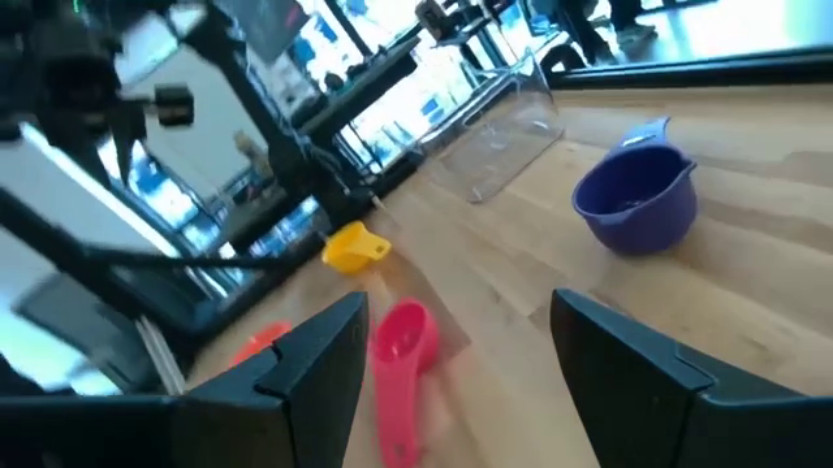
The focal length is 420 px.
how far is the dark purple-blue measuring cup seen at (631, 182) in front of gripper along the direction its pointing Answer: The dark purple-blue measuring cup seen at (631, 182) is 8.6 in ahead.
teleop check: sideways distance from claw to the dark purple-blue measuring cup seen at (631, 182)? Answer: I'd say 5.7 in to the right.
